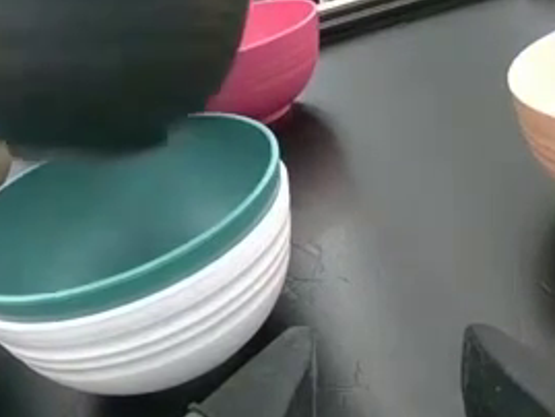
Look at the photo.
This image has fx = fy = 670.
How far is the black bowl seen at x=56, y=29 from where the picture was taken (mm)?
219
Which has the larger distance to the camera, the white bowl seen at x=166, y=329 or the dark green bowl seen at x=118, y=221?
dark green bowl
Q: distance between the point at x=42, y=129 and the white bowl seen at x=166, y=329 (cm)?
8.5
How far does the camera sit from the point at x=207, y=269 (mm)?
251
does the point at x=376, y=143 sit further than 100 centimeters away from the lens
No.
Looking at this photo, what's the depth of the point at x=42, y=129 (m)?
0.242
